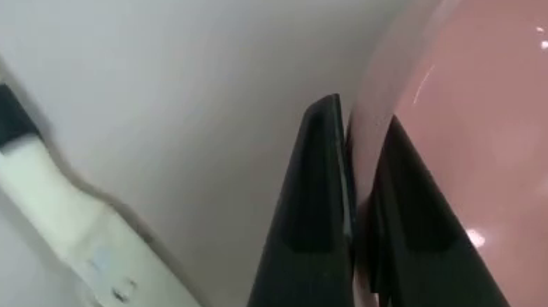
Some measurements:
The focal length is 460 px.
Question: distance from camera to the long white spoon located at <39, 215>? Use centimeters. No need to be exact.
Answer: Looks like 16 centimeters.

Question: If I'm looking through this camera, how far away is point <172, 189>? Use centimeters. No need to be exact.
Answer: 18 centimeters, roughly.

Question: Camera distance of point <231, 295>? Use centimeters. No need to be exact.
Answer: Its depth is about 17 centimeters.

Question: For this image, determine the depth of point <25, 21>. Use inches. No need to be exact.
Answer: The camera is 7 inches from point <25, 21>.

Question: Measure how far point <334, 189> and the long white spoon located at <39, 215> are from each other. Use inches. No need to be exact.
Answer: Straight line: 5 inches.

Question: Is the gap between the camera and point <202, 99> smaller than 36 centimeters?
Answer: Yes.

